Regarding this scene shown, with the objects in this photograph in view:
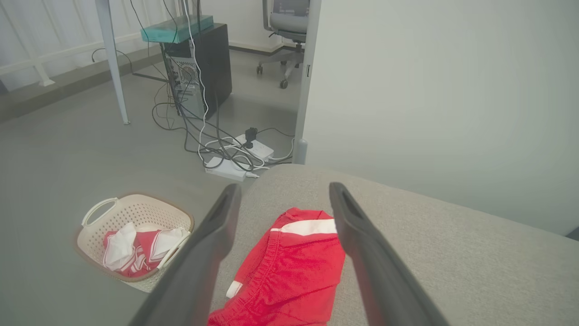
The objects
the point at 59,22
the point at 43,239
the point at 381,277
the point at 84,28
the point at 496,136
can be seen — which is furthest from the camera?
the point at 84,28

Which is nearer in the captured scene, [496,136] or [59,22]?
[496,136]

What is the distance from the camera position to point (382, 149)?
0.749 metres

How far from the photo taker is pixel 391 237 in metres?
0.378

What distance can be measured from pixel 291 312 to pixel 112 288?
26.47 inches

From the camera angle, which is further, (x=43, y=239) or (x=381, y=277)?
(x=43, y=239)

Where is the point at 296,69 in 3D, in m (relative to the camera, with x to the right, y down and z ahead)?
(0.087, -1.078, 2.275)

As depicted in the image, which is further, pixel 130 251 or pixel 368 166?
pixel 368 166

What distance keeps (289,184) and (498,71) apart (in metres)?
0.570

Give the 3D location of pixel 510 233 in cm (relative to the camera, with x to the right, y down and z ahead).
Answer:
(42.3, 11.3, 40.4)

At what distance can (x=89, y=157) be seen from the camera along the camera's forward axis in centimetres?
108.7

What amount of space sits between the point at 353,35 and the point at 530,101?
0.470 m

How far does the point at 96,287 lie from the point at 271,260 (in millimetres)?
677

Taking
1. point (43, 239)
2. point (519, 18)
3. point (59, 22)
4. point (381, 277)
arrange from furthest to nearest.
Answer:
point (59, 22) → point (43, 239) → point (519, 18) → point (381, 277)

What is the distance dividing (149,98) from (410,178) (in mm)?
1757

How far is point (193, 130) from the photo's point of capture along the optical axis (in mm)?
1311

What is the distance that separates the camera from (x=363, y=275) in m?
0.068

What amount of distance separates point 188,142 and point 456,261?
48.63 inches

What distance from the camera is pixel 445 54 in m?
0.529

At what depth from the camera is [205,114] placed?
4.488 ft

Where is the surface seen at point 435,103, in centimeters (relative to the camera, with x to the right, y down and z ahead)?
(40.6, -19.6, 60.2)

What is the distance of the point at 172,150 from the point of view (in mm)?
1161

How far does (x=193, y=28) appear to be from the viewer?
1104mm
